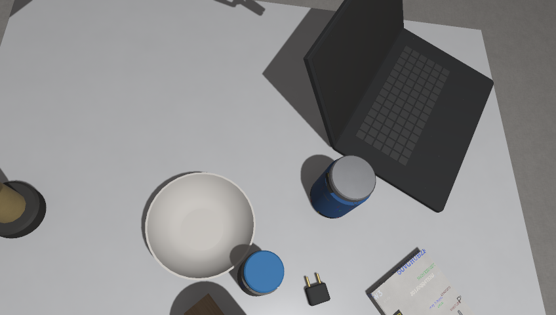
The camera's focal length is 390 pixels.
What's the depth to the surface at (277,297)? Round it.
about 63 centimeters
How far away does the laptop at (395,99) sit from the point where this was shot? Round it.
about 79 centimeters
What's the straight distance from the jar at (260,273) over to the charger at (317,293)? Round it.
about 14 centimeters
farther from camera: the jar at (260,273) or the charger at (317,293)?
the charger
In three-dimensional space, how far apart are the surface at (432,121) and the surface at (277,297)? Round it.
about 47 centimeters
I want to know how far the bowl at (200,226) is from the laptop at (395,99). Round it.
about 46 centimeters
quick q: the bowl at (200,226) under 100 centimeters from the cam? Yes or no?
yes
